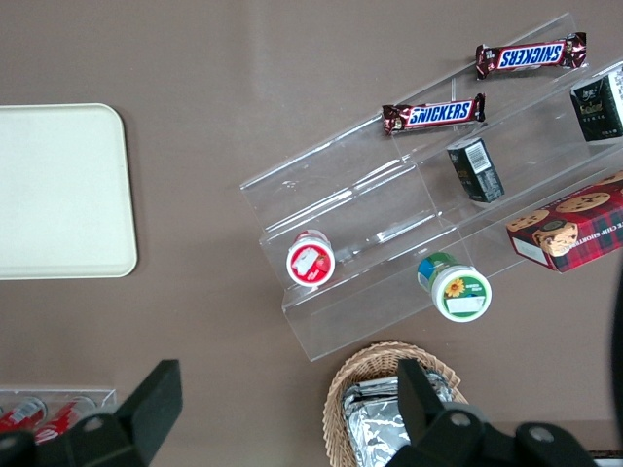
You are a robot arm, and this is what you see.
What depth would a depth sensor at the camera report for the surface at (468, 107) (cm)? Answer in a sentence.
The depth of the surface at (468, 107) is 50.5 centimeters.
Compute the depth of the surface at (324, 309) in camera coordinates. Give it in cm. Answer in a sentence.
Seen from the camera, the surface at (324, 309) lies at a depth of 57.0 centimeters.
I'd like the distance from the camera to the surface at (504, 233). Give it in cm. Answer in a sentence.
From the viewpoint of this photo, the surface at (504, 233) is 45.5 centimeters away.
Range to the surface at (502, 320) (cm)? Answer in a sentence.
The surface at (502, 320) has a depth from the camera of 60.3 centimeters.
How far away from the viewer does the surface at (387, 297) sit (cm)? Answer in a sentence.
Along the camera's viewing axis, the surface at (387, 297) is 53.5 centimeters out.
